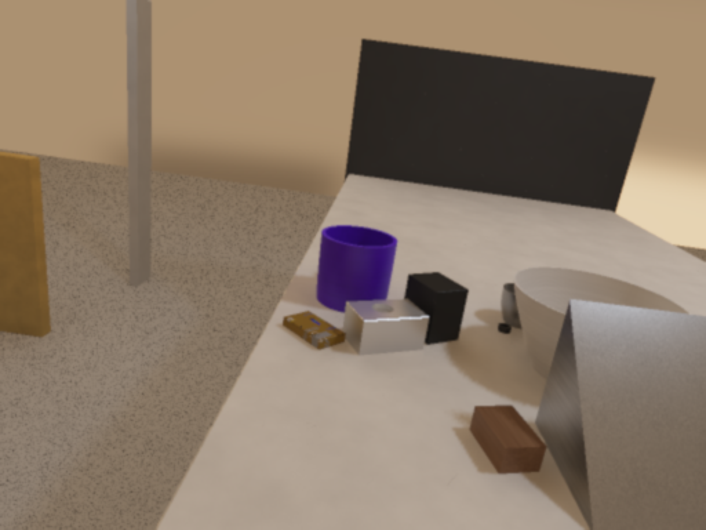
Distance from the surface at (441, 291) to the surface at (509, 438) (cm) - 17.3cm
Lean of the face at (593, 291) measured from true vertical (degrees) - 21 degrees
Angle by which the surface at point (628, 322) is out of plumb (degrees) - 46 degrees
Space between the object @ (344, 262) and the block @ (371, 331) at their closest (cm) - 3.8cm
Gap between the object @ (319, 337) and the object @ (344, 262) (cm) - 3.9cm
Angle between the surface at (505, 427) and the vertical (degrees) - 90 degrees
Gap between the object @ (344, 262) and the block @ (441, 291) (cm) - 3.0cm
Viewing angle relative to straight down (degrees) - 71 degrees
